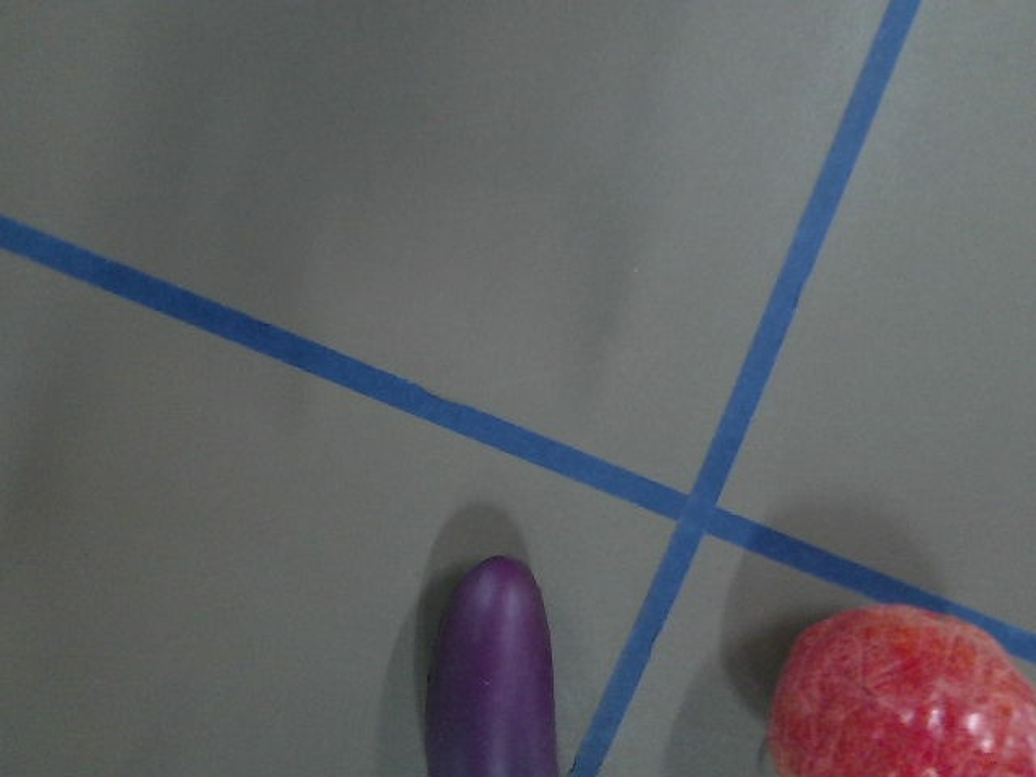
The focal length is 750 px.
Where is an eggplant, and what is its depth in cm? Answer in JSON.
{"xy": [491, 680], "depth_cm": 21.6}
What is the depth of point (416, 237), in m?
0.232
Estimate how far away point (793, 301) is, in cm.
23.8
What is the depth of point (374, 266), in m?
0.232
